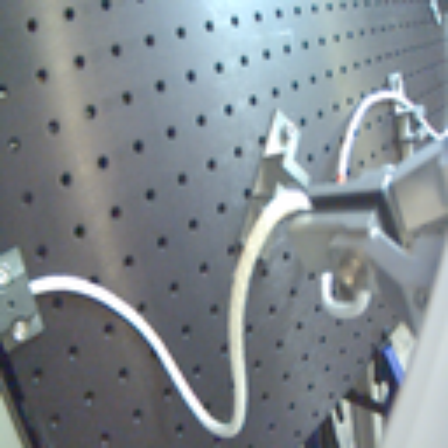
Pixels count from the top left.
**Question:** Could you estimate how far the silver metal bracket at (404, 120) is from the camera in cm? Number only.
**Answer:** 40.5

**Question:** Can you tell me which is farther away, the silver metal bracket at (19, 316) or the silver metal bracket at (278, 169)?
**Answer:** silver metal bracket at (278, 169)

